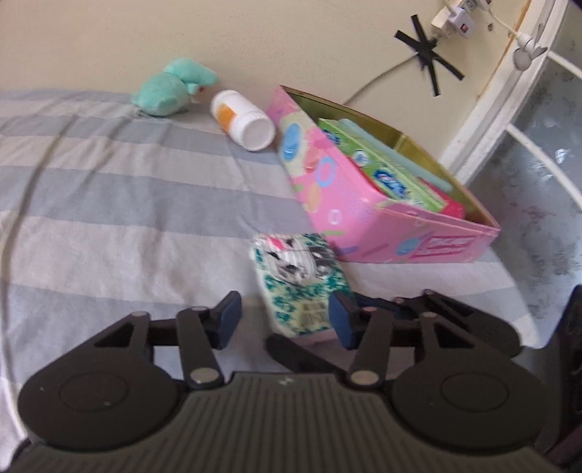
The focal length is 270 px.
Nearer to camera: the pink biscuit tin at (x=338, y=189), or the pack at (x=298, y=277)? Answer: The pack is nearer the lens.
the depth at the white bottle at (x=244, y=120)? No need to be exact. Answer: Somewhere near 289 millimetres.
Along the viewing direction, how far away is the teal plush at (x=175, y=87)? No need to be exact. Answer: 286 millimetres or so.
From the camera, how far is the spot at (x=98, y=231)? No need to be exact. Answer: Its depth is about 160 millimetres.
